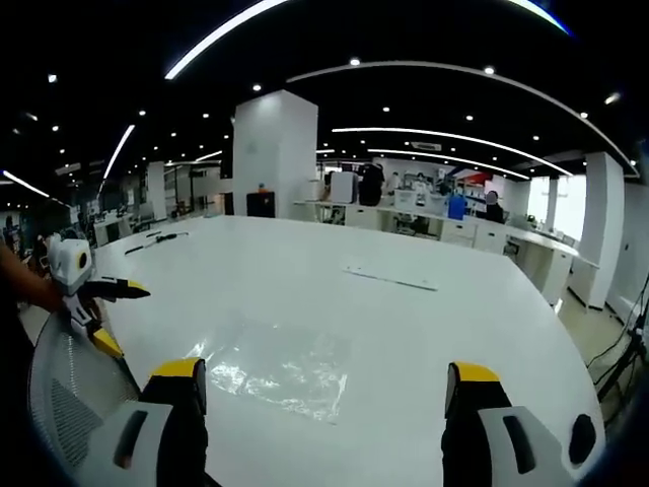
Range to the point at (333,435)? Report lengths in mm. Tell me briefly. Depth: 186 millimetres.
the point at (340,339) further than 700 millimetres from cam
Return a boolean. false
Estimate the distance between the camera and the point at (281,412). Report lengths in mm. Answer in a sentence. The point at (281,412) sits about 214 millimetres away.
